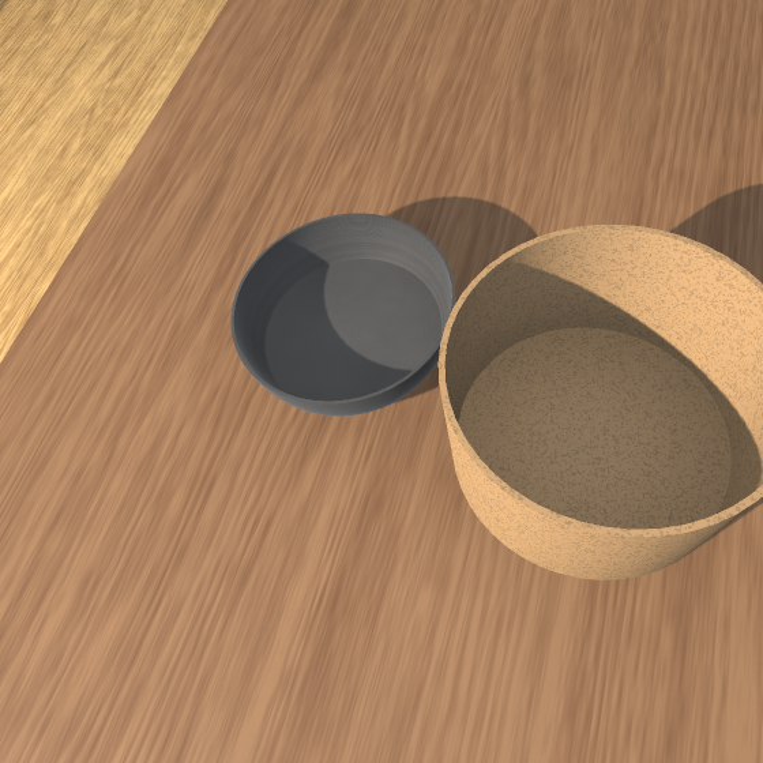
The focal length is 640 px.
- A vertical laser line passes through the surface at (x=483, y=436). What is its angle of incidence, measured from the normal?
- 0°
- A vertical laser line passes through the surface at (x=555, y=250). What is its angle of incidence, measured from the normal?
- 90°
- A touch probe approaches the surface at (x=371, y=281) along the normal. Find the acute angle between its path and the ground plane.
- 90°
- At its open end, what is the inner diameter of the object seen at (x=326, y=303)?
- 9.8 centimetres
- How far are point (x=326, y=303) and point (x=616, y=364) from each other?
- 13.8 centimetres
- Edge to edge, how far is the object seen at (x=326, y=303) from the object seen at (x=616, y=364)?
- 1.0 centimetres
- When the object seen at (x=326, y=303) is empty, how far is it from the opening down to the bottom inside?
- 2.5 centimetres
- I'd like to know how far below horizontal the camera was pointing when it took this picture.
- 61°
